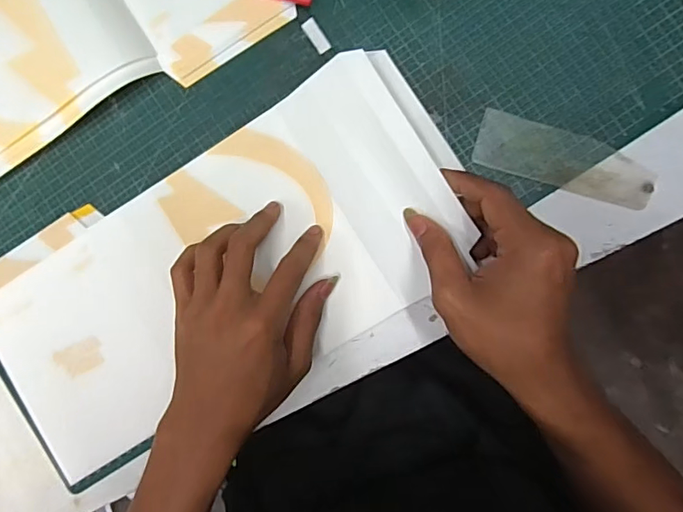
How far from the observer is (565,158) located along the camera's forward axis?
36.8cm

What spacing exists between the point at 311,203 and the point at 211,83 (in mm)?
121

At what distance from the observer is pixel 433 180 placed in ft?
1.083

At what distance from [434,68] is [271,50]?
0.123 m

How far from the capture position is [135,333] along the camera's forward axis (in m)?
0.364

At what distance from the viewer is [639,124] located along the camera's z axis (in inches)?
14.49

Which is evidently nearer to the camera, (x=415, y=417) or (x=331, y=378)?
(x=331, y=378)

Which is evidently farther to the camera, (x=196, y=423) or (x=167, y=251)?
(x=167, y=251)

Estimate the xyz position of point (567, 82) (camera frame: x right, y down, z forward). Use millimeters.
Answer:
(161, -126, 366)

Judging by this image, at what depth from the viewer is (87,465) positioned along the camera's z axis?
37.4cm

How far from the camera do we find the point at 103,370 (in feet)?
1.211

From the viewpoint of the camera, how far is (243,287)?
31.2 cm

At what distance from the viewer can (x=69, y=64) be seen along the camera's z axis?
0.334 metres

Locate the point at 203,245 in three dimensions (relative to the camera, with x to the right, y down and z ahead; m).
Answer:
(-0.092, -0.007, 0.319)

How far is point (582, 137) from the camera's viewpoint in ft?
1.204

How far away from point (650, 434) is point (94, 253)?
115.3 cm

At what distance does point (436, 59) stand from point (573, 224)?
6.11 inches

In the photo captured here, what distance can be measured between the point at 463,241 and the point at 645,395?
0.947 m

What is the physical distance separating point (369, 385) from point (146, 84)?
32.7 cm

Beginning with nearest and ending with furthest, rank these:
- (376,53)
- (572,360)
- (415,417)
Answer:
(572,360)
(376,53)
(415,417)

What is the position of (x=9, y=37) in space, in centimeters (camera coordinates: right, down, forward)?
(-24.8, -16.2, 32.9)

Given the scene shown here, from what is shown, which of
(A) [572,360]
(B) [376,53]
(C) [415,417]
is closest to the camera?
(A) [572,360]

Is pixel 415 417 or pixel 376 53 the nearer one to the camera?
pixel 376 53
